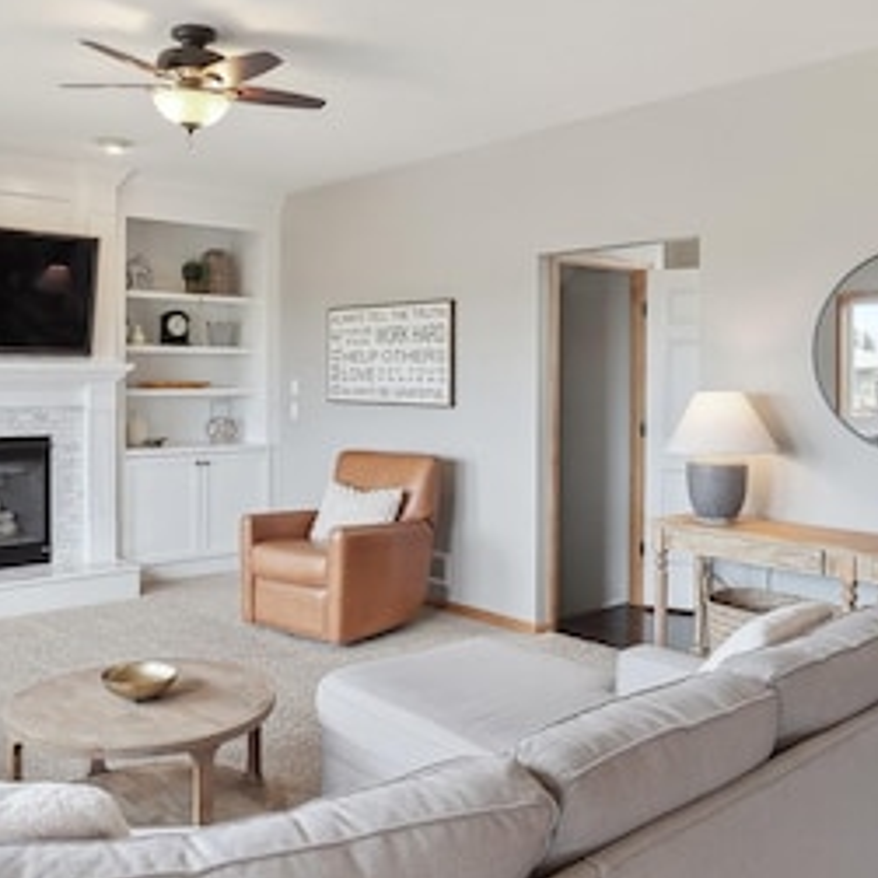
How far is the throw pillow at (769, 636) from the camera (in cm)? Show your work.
Edges: (702, 666), (837, 612)
Real size ≈ 33.3 cm
Size in pixels = √((837 - 702)² + (666 - 612)²) = 145 px
Focal length ≈ 1000 px
Depth = focal length · real size / size in pixels = 1000 · 33.3 / 145 = 229.7 cm
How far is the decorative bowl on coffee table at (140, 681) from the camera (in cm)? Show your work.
Edges: (100, 677), (179, 677)
Real size ≈ 23.5 cm
Size in pixels = 179 - 100 = 79 px
Depth = focal length · real size / size in pixels = 1000 · 23.5 / 79 = 297.5 cm
